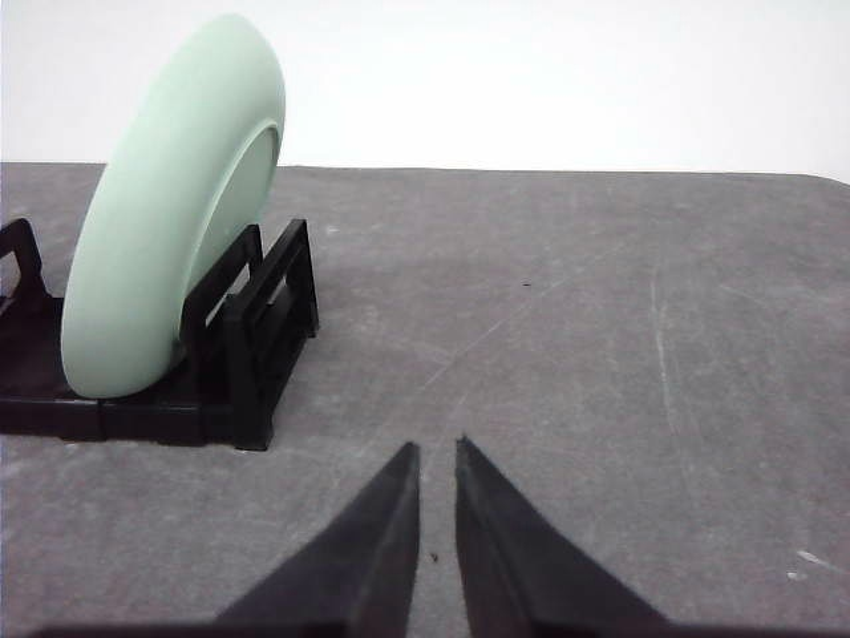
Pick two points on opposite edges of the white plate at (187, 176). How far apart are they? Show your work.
Real span ≈ 17.2 cm
Opposite edges: (73, 387), (266, 41)
Apparent span = √((266 - 73)² + (387 - 41)²) = 396 px
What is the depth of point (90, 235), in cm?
21.1
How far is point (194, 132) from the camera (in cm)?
22.6
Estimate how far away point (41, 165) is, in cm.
69.1
